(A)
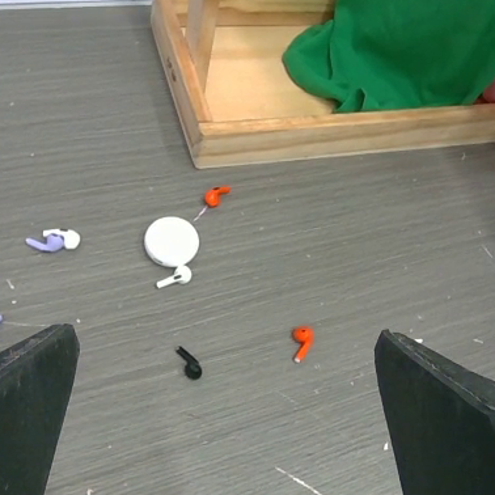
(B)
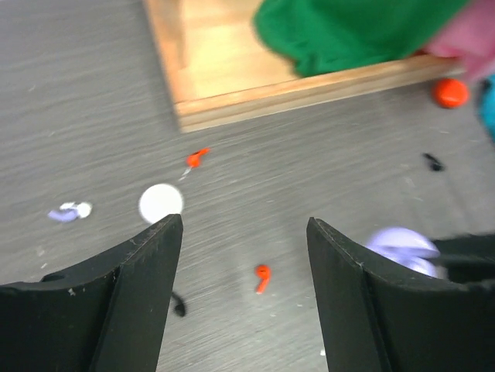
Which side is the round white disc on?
left

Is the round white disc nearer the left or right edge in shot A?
left

